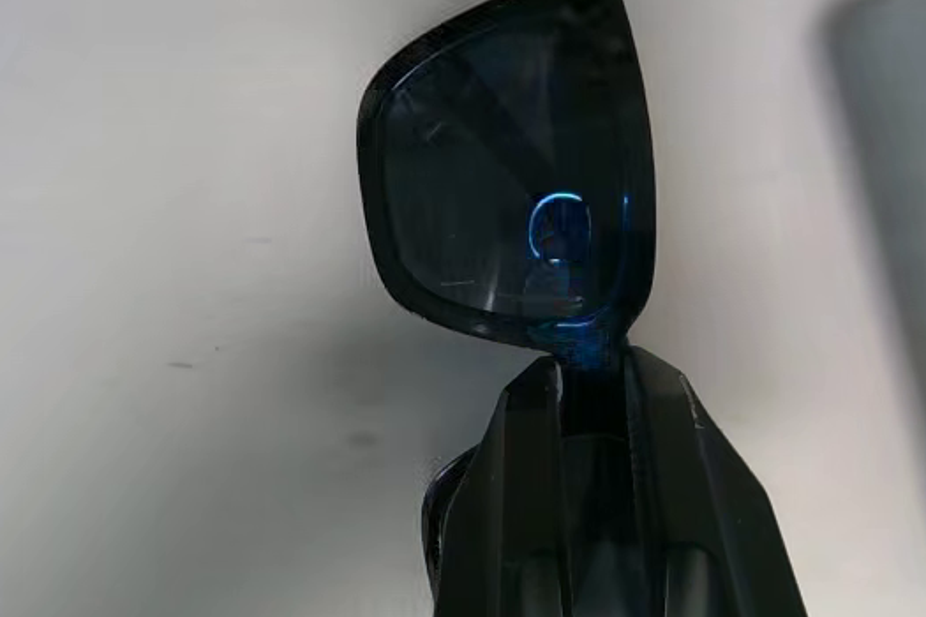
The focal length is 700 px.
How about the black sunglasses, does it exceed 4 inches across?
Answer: no
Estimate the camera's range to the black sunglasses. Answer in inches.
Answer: 5 inches
